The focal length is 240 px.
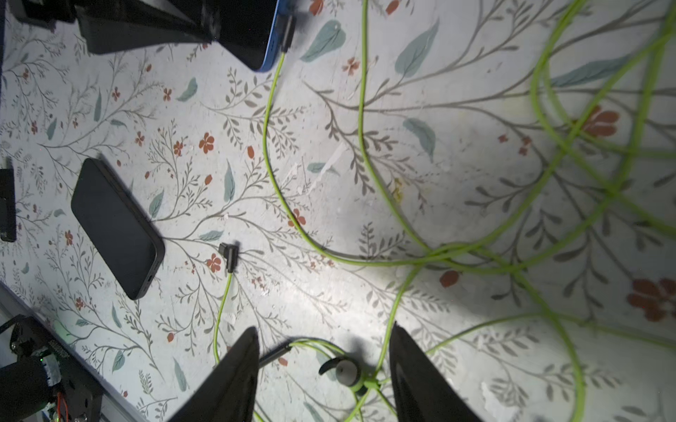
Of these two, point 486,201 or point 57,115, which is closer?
point 486,201

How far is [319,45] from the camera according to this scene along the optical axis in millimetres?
160

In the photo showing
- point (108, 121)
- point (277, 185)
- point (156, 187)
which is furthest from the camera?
point (108, 121)

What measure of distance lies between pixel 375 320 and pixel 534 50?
159 mm

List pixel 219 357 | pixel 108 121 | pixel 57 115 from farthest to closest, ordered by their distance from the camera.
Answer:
pixel 57 115 → pixel 108 121 → pixel 219 357

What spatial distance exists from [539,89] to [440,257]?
0.09 m

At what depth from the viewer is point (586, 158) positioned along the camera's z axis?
0.11 m

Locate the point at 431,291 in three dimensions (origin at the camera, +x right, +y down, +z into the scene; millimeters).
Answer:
(59, 45, 136)

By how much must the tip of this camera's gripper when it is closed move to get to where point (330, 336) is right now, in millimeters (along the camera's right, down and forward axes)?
(1, 31, 66)

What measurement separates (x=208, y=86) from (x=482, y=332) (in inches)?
9.91

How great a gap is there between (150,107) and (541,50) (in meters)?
0.30

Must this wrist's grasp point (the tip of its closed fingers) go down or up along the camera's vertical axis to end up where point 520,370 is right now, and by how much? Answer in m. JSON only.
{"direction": "down", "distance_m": 0.027}

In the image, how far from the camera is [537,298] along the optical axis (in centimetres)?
11.7

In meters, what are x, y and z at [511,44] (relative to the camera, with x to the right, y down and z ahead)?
(0.093, -0.077, 0.120)

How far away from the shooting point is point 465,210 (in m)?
0.13

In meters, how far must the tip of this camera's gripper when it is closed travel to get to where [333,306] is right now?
0.07

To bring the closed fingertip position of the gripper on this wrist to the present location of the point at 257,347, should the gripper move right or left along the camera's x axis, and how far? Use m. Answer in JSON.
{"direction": "left", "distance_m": 0.026}

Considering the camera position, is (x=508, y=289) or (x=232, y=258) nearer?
(x=508, y=289)

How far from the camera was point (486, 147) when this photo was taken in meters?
0.12

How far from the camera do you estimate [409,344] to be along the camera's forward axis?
0.08 m

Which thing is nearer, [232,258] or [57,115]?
[232,258]

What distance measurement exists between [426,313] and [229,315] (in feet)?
0.50

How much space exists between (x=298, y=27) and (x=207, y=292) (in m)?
0.21

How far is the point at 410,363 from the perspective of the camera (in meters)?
0.08

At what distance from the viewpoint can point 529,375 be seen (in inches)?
4.68

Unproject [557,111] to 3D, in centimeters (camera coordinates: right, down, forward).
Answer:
(11.0, -4.2, 11.3)

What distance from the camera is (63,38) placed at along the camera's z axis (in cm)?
29.0
